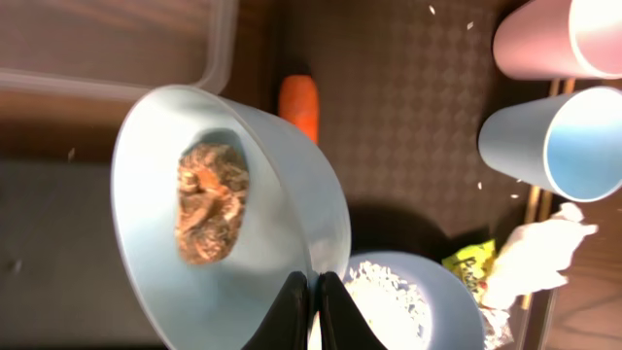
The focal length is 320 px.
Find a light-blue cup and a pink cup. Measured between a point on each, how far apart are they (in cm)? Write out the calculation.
Light-blue cup: pixel (562, 144), depth ~ 24.7 cm
Pink cup: pixel (558, 38), depth ~ 20.3 cm
Offset across the image ~ 7.5 cm
Depth offset = 24.7 - 20.3 = 4.4 cm
Straight-line distance = sqrt(offset across the image**2 + depth offset**2) = sqrt(7.5**2 + 4.4**2) = 8.7 cm
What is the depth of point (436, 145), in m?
0.28
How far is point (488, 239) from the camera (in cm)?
30.8
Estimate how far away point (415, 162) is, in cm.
28.3
